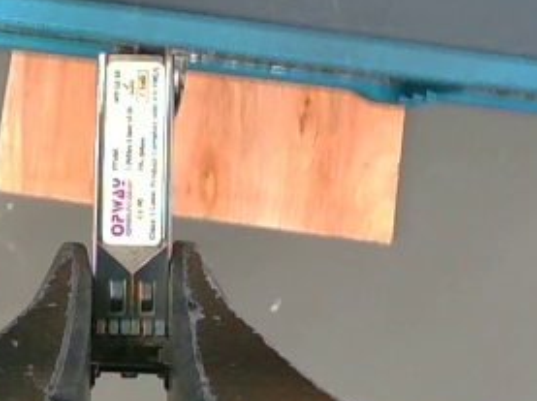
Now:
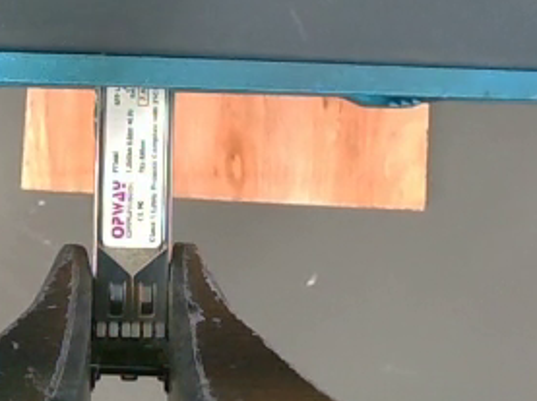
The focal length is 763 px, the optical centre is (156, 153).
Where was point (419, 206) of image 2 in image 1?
[386, 238]
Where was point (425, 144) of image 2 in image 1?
[396, 177]
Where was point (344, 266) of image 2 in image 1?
[308, 293]
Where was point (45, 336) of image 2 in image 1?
on the gripper
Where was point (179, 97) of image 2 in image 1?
hidden
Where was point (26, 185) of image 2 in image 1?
out of view
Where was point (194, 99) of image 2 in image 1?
hidden
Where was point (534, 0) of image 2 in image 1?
out of view
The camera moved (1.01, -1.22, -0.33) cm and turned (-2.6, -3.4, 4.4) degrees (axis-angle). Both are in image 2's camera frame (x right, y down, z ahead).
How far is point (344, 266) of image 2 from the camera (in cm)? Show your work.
Same point in image 1: (308, 293)
Lens distortion: small
Corrected for the turn = (308, 293) rotated by (2.6, 3.4, -4.4) degrees = (364, 245)
Shift in y = 245 - 266 = -21 px
Pixels from centre = 245 - 153 = 92 px
Depth = (focal length · move down - pixels from centre · move ahead) / shift = (763 · (-1.22) - 92 · (-0.33)) / (-21) = (-930.86 - (-30.36)) / (-21) = -900.5 / (-21) = 42.9 cm
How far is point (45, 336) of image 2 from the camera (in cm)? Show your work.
Same point in image 1: it moves with the camera, so can't triangulate
Estimated depth ≈ 9.7 cm
